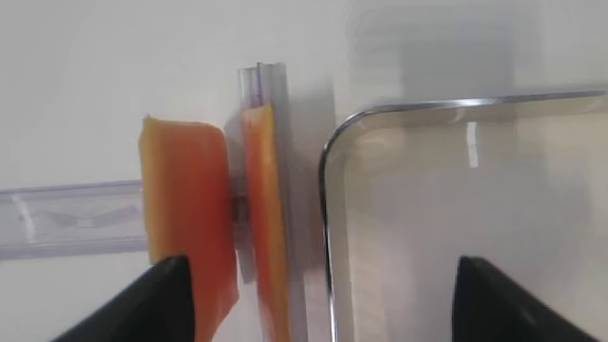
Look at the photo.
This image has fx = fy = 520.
> With a reach of 0.092 meters from the fingertips, would the gripper be unable to touch the tray seen at (486, 245) without moving the arm?
A: No
B: Yes
B
> To reach the tray seen at (486, 245), which way would the outer cheese slice seen at (186, 212) need to slide across the image, right or left?
A: left
B: right
B
